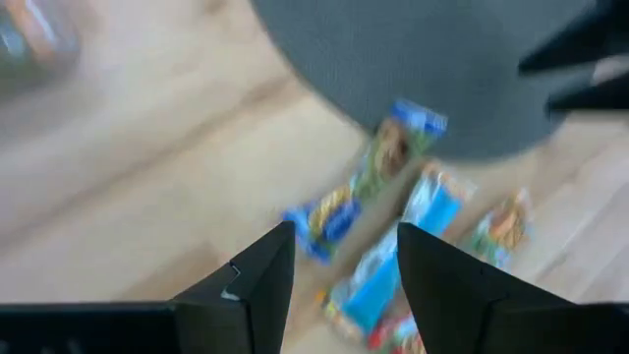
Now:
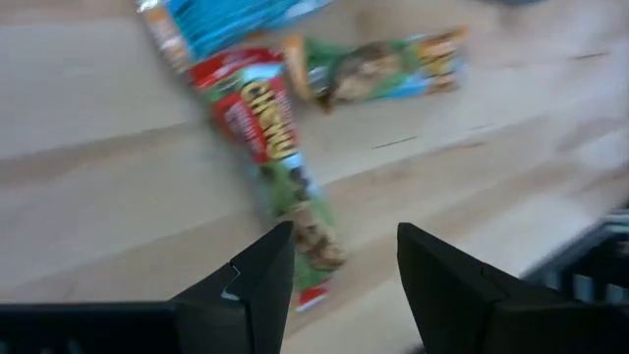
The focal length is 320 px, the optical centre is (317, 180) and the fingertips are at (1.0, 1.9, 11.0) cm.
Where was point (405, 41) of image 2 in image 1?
[479, 233]
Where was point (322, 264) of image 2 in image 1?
out of view
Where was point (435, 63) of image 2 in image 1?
[507, 238]
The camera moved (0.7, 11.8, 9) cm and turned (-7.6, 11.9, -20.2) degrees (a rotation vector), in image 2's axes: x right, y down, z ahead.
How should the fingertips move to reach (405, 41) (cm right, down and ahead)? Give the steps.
Same point in image 1: (479, 233)
Lens distortion: small
With the camera's turn undone = (479, 233) rotated by (7.6, -11.9, 20.2) degrees = (383, 225)
Parallax in y = 225 - 41 = 184 px
Pixels from centre = 225 - 180 = 45 px
Depth = (focal length * move down - pixels from centre * move ahead) / parallax = (320 * 11.8 - 45 * 9) / 184 = (3776 - 405) / 184 = 3371 / 184 = 18.3 cm
Right of the camera = (x - centre x) * depth / focal length = (405 - 317) * 18.3 / 320 = 5.0 cm
Down from the camera = (y - centre y) * depth / focal length = (41 - 180) * 18.3 / 320 = -7.9 cm
From the fingertips = (right, down, depth) - fingertips = (5.0, -7.9, 18.3) - (1.0, 1.9, 11.0) = (4.0, -9.8, 7.3) cm
Is that point where the fingertips would close? no
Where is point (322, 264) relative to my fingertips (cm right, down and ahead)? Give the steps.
Same point in image 1: out of view, so can't triangulate
Estimated depth: about 15.7 cm
Right of the camera = (x - centre x) * depth / focal length = (322 - 317) * 15.7 / 320 = 0.2 cm
Down from the camera = (y - centre y) * depth / focal length = (264 - 180) * 15.7 / 320 = 4.1 cm
From the fingertips = (right, down, depth) - fingertips = (0.2, 4.1, 15.7) - (1.0, 1.9, 11.0) = (-0.8, 2.2, 4.7) cm
Is that point where the fingertips would close? no
